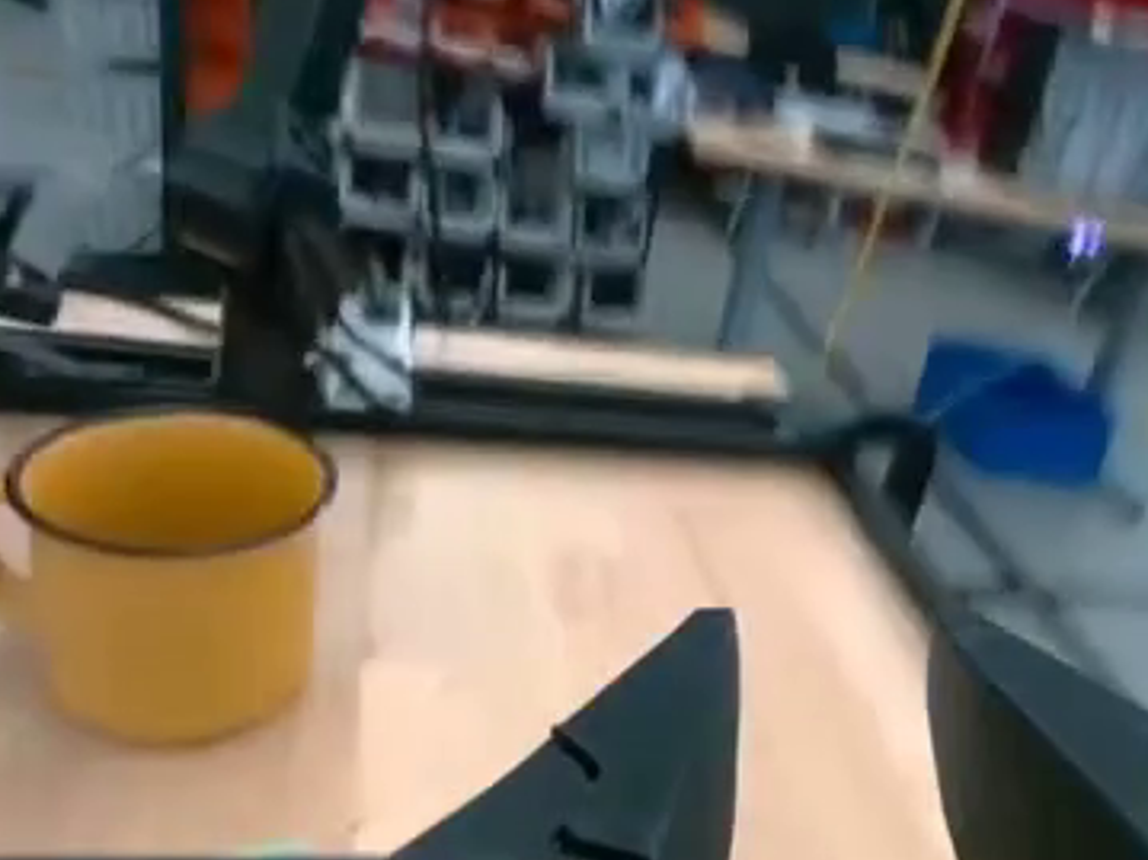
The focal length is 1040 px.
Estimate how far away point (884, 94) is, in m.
3.85
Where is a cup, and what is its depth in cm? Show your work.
Location: (164, 500)
Edges: (107, 731), (149, 414)
Apparent size = sqrt((149 - 107)**2 + (731 - 414)**2) = 320 px
True size ~ 12.5 cm
Distance = focal length * true size / apparent size = 1040 * 12.5 / 320 = 40.6 cm
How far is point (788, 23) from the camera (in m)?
3.71
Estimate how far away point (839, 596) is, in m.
0.59
